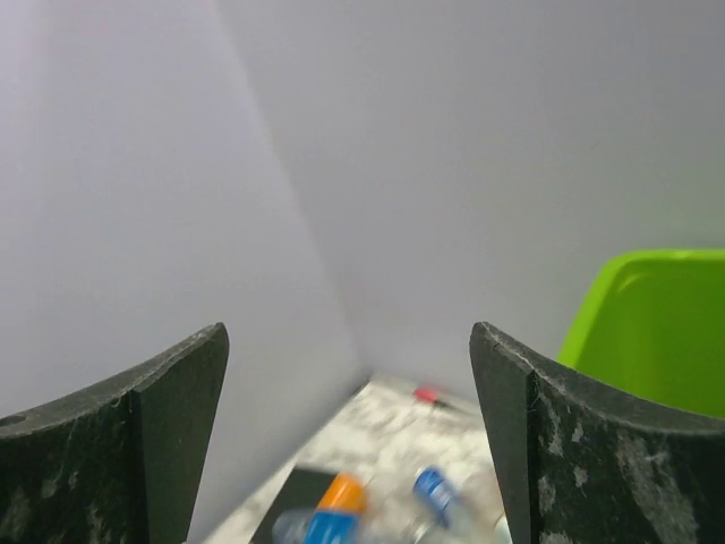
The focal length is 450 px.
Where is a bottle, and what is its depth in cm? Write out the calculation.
Pixel: (434, 490)
Endpoints: (438, 520), (462, 501)
Size in the image = √((462 − 438)² + (520 − 501)²) = 31 px
True size ≈ 4.4 cm
Distance from the camera = focal length × true size / size in the image = 450 × 4.4 / 31 = 63.9 cm
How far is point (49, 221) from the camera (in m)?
0.612
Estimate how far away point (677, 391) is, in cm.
51.4
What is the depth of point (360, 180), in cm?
75.6
